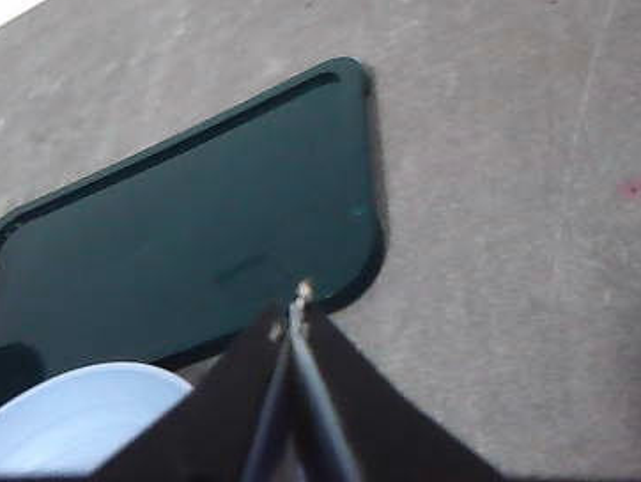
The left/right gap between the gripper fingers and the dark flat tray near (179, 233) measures 5.5 centimeters to the left.
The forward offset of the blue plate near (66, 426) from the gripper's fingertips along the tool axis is 16.0 centimeters.
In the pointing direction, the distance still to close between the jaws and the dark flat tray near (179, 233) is 25.0 centimeters.
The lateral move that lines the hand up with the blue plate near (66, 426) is 9.1 centimeters to the left.
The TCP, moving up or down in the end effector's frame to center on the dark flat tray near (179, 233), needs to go 10.0 centimeters down.
